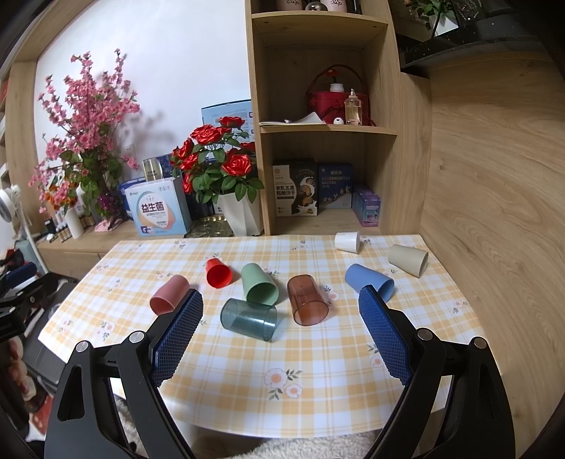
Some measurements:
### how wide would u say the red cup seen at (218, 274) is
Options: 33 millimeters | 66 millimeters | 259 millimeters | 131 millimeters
66 millimeters

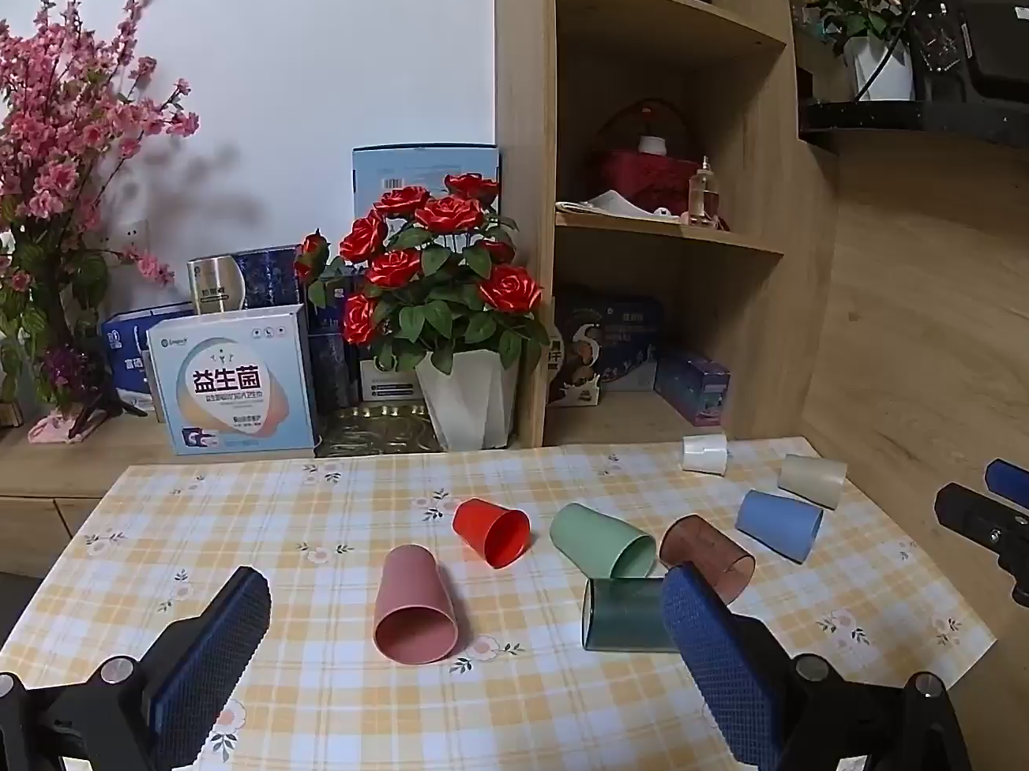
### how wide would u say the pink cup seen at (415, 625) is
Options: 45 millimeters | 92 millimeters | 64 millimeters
64 millimeters

